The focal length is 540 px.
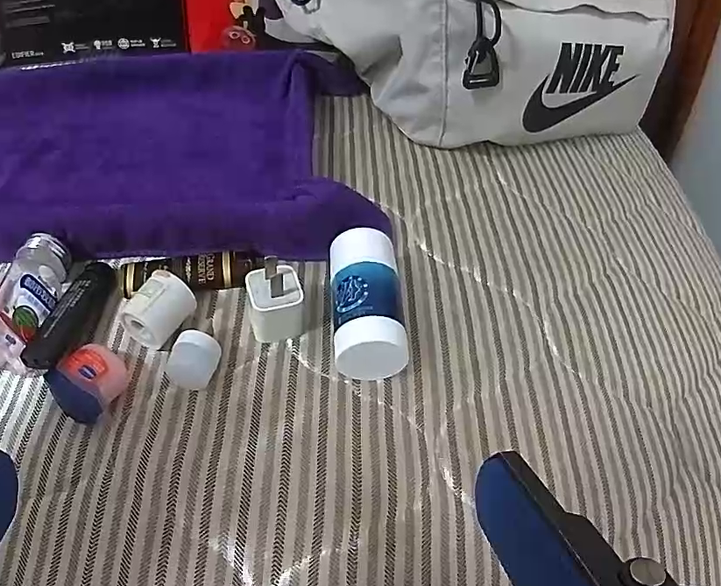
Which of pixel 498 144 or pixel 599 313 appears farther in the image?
pixel 498 144

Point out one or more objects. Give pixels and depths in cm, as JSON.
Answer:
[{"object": "small white cap", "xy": [194, 356], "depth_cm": 24.8}, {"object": "white jar", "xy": [159, 307], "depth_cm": 25.5}, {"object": "white charger", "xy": [275, 301], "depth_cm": 26.5}, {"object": "small blue-and-orange tin", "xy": [88, 381], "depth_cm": 22.8}, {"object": "grey pouch", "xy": [490, 26], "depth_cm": 34.0}, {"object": "upright white-and-blue tube", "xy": [365, 307], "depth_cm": 25.9}]

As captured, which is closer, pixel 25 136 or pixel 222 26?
pixel 25 136

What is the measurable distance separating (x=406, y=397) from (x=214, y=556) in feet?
0.40

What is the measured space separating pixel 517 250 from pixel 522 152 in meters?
0.13

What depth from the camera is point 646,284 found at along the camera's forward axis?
352mm

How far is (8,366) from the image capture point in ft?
0.81

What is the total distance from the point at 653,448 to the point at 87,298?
0.33 metres

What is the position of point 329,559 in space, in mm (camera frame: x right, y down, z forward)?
(-9, 113, 210)

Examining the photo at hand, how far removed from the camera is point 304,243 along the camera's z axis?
308 mm

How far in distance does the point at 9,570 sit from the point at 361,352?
0.634 ft

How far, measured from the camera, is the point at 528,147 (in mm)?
438

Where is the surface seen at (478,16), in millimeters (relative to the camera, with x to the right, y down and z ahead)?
(90, -189, 336)

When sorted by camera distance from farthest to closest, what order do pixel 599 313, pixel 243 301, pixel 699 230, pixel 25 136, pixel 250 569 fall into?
pixel 699 230 → pixel 25 136 → pixel 599 313 → pixel 243 301 → pixel 250 569

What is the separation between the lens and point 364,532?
21.9 cm

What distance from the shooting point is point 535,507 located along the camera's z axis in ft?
0.30

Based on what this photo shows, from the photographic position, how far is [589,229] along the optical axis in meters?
0.38

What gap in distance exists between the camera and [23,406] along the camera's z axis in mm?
232
